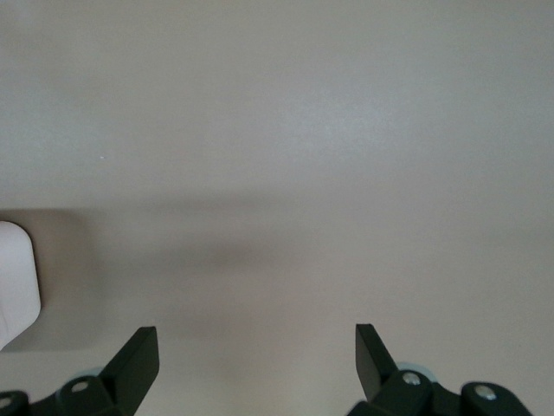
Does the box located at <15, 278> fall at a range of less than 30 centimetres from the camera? No
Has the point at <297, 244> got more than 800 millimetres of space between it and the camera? No
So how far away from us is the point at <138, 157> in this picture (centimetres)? 55.0
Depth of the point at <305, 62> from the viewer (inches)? 20.5
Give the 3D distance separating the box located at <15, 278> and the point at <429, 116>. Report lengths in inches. 27.5
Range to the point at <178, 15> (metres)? 0.514
